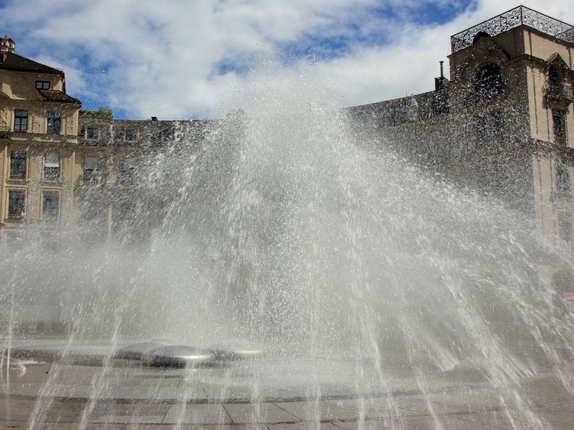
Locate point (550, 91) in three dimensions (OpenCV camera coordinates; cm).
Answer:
(1579, -745, 3288)

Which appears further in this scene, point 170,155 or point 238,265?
point 170,155

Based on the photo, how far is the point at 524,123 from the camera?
3092 centimetres

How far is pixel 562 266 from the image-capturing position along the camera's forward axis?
98.7 ft

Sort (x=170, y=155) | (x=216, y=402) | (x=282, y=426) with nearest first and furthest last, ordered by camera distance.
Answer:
(x=282, y=426), (x=216, y=402), (x=170, y=155)

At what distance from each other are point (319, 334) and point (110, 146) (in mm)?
37134

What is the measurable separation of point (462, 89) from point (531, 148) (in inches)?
233

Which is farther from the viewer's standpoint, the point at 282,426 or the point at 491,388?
the point at 491,388

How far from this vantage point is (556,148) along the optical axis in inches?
1293

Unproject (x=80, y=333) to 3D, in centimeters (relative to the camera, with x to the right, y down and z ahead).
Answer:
(-694, 399, 1733)

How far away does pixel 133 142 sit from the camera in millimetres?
44636

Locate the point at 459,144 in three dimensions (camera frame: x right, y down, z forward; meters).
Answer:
(10.08, -4.14, 31.85)

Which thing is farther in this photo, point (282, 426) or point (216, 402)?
point (216, 402)

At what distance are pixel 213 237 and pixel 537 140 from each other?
25.8 metres

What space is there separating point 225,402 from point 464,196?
22.0m

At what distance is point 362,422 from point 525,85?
100 ft

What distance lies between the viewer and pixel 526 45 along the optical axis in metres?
31.9

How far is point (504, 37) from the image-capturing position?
32.7 m

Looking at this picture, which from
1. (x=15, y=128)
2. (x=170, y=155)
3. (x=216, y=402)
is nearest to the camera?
(x=216, y=402)

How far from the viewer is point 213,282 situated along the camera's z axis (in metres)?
11.7

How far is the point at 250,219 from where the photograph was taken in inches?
441

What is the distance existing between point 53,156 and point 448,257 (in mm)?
35438

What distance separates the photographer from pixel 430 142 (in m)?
34.1
